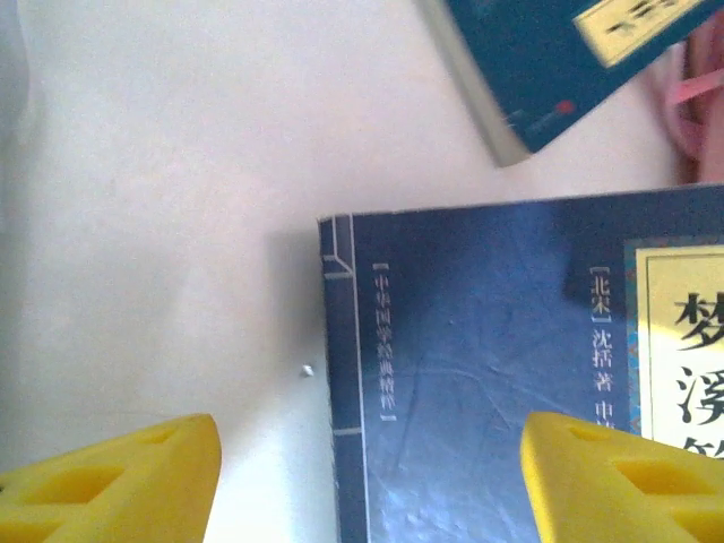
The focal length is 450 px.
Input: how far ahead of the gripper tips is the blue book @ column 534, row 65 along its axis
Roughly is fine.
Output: 16 cm forward.
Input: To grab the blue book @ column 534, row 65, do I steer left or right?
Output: Right.
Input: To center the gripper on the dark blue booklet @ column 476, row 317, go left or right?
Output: I'm going with right.
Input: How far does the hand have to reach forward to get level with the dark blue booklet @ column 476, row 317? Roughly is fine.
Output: That'd be 3 cm.
